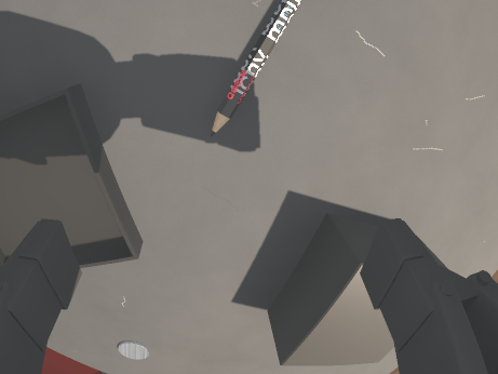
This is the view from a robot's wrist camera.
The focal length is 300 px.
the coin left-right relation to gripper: left
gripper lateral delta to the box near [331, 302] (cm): 5 right
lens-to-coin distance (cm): 19
